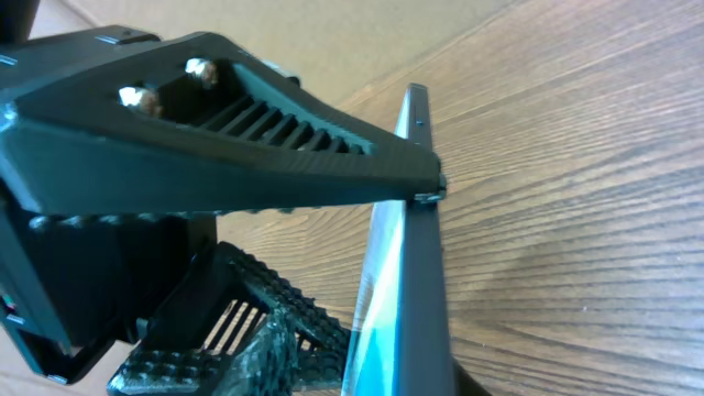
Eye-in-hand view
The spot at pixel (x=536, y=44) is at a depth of 0.346 m.
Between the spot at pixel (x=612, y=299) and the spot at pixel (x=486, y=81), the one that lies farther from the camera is the spot at pixel (x=486, y=81).
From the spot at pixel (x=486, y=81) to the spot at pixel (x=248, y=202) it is 0.365 m.
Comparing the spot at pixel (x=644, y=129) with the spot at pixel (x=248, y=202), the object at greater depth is the spot at pixel (x=644, y=129).
